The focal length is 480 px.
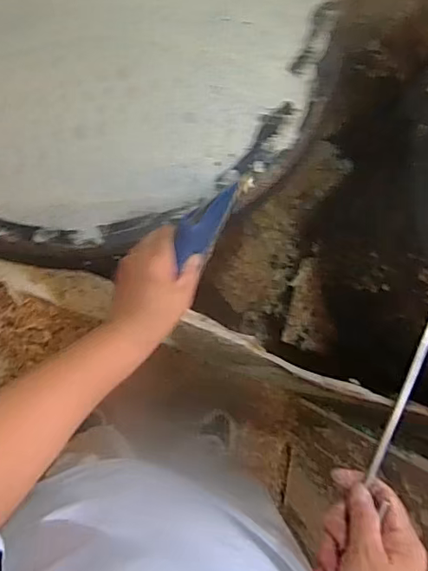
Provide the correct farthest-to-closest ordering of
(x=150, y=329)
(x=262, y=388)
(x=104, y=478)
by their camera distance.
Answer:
1. (x=262, y=388)
2. (x=104, y=478)
3. (x=150, y=329)

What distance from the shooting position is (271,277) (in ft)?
3.676

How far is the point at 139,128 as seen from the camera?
512mm

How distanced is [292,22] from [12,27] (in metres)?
0.338

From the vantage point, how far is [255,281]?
99.2 centimetres

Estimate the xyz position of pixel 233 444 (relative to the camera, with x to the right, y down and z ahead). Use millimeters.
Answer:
(29, 342, 1187)

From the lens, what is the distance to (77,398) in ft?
1.322

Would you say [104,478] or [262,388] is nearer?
[104,478]

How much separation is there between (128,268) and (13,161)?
0.196 metres

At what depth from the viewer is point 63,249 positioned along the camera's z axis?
506 millimetres

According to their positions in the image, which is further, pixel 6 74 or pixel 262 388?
pixel 262 388

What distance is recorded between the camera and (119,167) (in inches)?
20.05

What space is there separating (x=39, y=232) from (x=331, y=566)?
0.384 metres

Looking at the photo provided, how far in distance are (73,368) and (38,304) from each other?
764 millimetres

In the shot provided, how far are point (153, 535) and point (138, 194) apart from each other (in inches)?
12.03

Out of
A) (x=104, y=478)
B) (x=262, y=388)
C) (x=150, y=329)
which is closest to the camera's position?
(x=150, y=329)

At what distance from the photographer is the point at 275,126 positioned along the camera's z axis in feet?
1.755

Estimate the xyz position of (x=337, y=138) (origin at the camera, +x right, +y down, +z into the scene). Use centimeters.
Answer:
(29.2, -36.5, 118.7)

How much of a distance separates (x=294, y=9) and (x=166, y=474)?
532mm

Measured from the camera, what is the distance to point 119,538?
0.367 metres

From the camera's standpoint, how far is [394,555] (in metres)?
0.407

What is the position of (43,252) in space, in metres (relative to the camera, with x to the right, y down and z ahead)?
(-0.187, -0.037, 0.505)
